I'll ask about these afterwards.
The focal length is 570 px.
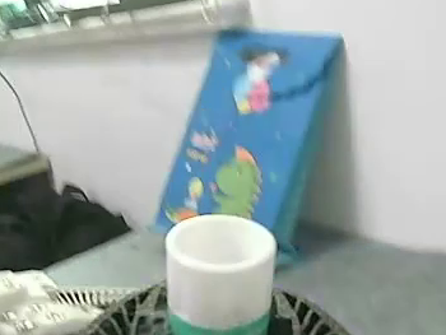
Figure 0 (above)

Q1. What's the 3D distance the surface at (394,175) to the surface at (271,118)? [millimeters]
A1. Roughly 146 millimetres.

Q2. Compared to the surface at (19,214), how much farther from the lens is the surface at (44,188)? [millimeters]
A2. Roughly 222 millimetres.

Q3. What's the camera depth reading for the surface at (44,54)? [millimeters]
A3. Roughly 1223 millimetres.

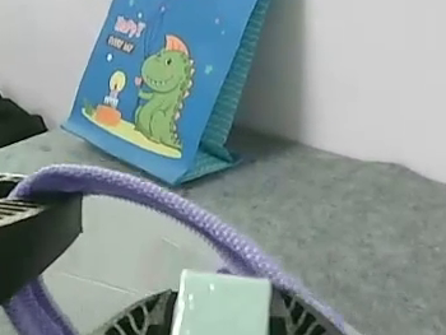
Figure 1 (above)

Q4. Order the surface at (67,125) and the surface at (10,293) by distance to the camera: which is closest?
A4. The surface at (10,293).

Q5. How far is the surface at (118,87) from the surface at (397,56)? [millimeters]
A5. Roughly 279 millimetres.

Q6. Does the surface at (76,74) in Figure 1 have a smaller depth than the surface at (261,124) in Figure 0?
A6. No.

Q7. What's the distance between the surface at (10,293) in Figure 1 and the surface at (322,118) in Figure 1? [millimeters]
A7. Roughly 446 millimetres.

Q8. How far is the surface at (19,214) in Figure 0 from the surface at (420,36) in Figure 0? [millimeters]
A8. Roughly 911 millimetres.

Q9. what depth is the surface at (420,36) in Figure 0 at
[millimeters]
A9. Roughly 535 millimetres.

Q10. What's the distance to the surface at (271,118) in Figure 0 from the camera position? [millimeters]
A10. Roughly 638 millimetres.

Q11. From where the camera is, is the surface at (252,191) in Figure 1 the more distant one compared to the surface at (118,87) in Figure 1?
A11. No.

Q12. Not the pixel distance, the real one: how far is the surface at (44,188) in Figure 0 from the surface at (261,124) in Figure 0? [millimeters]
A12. Roughly 902 millimetres.

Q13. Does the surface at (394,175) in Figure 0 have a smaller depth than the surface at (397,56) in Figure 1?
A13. No.

